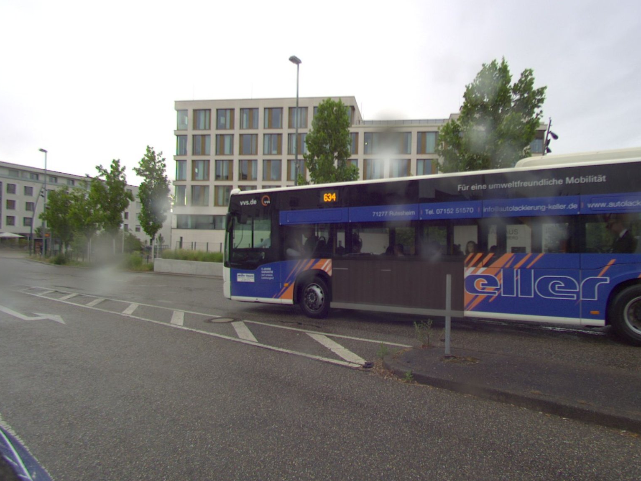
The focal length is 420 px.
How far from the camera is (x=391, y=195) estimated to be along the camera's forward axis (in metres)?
8.06

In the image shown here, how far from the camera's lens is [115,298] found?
13.6 m

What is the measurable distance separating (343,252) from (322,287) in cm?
89

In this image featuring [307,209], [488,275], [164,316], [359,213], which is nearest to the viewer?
[488,275]

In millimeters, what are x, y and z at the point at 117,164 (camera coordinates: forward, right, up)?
(30435, -14333, 5254)

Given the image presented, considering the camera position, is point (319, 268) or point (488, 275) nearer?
point (488, 275)

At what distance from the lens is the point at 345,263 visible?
27.7ft

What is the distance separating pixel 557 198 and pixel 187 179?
54394mm

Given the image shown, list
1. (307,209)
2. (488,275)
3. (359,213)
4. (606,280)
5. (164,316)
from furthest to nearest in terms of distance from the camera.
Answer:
(164,316), (307,209), (359,213), (488,275), (606,280)

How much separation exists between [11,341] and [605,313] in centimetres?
955

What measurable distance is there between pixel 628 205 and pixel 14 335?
10549mm

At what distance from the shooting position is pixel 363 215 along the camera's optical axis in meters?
8.25

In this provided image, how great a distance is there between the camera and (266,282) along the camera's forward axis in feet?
30.9

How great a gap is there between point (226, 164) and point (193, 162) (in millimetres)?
4526

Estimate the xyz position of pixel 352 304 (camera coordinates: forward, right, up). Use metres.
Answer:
(8.34, 0.66, -1.25)

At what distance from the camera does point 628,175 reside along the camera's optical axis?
6.10m

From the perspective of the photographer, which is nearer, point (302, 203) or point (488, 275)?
point (488, 275)

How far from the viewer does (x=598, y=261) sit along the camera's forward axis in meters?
6.27

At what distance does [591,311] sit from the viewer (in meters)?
6.29

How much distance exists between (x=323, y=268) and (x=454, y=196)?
9.77ft

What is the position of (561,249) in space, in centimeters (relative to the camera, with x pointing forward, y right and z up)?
(662, 395, -14)

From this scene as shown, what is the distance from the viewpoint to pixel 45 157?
3965cm

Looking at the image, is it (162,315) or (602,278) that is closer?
(602,278)
